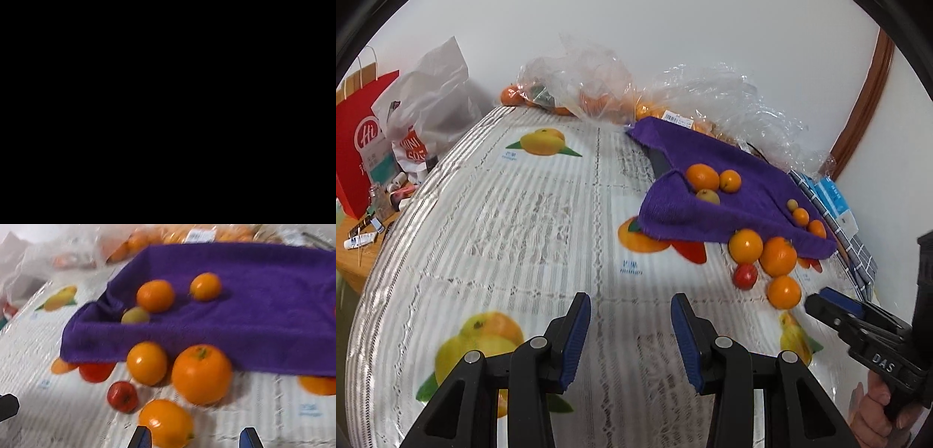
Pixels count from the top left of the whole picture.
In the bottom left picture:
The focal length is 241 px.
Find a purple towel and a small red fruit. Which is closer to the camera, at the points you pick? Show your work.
Purple towel: at (267, 309), depth ≈ 24.0 cm
Small red fruit: at (121, 396), depth ≈ 17.1 cm
Comparison: 17.1 < 24.0
Closer to the camera: small red fruit
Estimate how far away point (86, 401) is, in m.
0.192
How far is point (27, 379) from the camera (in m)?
0.222
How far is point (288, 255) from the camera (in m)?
0.293
